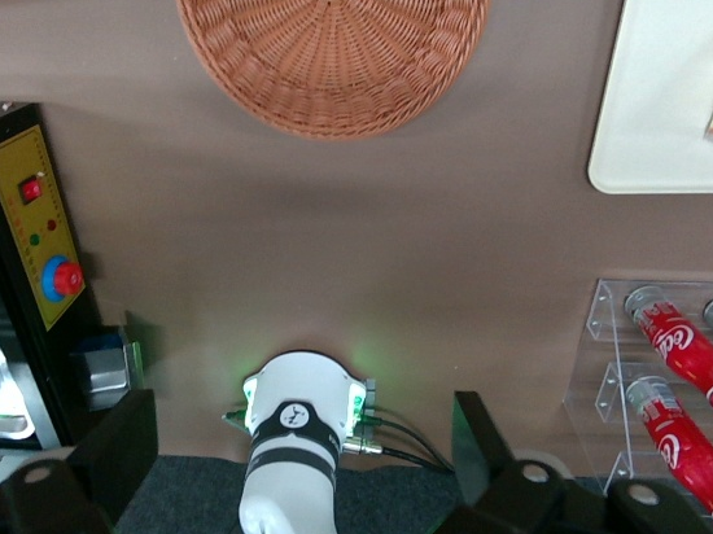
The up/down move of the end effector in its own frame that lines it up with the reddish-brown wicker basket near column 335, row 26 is 207 millimeters up.
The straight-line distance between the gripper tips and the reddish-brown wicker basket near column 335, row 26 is 440 millimeters.
